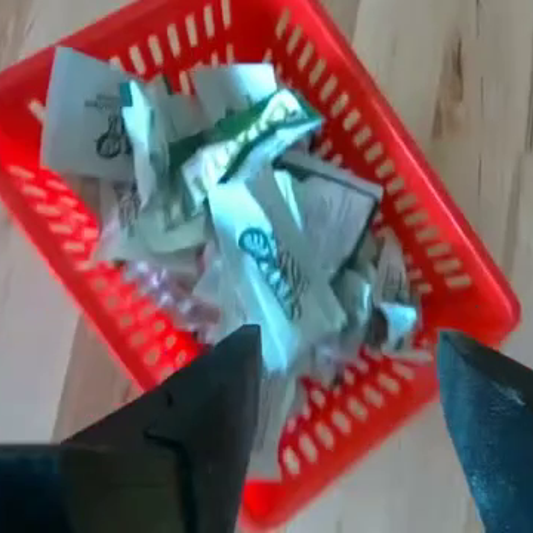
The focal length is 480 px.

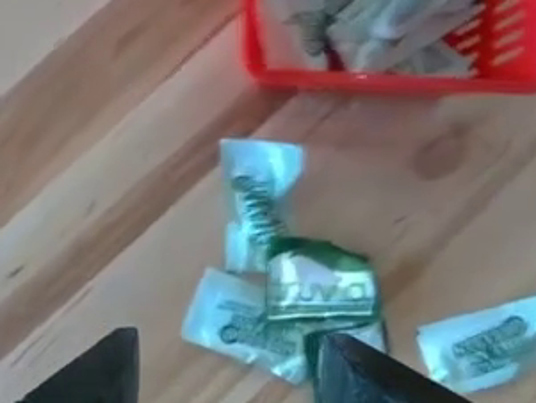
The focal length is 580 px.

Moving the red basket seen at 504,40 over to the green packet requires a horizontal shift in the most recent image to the left.
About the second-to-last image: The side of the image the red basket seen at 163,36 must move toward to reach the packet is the left.
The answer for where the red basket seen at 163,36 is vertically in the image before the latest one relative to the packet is up.
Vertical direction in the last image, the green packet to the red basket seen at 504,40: up.
